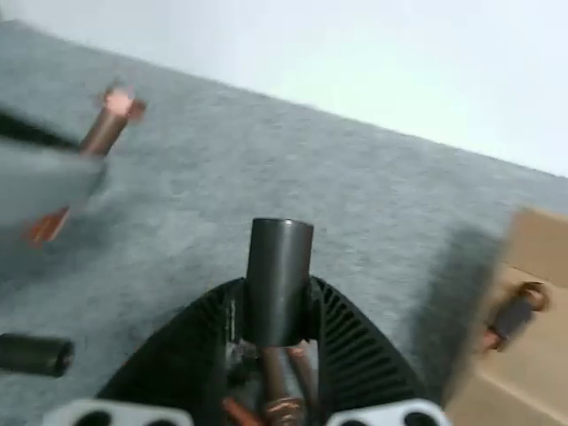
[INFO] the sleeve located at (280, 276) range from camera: 122 millimeters
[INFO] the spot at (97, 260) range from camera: 254 millimeters
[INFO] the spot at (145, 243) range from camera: 269 millimeters
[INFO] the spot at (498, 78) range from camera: 377 millimeters
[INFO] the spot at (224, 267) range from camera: 259 millimeters
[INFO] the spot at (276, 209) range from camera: 311 millimeters
